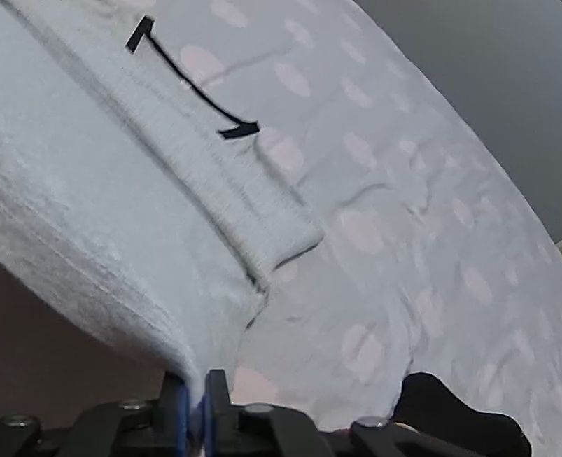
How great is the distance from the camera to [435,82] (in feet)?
6.496

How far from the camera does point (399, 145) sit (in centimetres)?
89.7

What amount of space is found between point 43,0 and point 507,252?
36.18 inches

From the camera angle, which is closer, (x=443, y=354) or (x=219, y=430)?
(x=219, y=430)

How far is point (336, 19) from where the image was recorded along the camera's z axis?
1.100 metres

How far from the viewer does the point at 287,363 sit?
17.99 inches

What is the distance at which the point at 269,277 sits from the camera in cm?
49.5

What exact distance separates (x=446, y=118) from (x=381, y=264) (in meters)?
0.712

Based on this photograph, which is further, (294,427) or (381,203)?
(381,203)

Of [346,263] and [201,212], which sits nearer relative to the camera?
[201,212]

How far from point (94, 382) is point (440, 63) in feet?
6.389

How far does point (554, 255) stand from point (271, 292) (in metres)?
1.078

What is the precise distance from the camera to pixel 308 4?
103.6 cm

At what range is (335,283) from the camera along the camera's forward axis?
0.566m

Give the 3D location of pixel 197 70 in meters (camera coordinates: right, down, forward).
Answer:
(-0.100, -0.197, 0.621)

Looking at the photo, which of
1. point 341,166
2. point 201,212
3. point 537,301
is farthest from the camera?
point 537,301

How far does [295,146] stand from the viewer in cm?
66.5

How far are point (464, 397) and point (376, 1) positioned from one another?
174.5 centimetres

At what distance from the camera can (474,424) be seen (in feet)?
1.688

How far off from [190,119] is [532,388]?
0.679 m

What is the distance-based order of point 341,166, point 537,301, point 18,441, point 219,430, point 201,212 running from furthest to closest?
point 537,301
point 341,166
point 201,212
point 219,430
point 18,441

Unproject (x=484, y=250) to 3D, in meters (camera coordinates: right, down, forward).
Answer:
(0.374, 0.037, 0.903)

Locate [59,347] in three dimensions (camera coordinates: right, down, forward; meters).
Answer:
(-0.150, 0.082, 0.328)
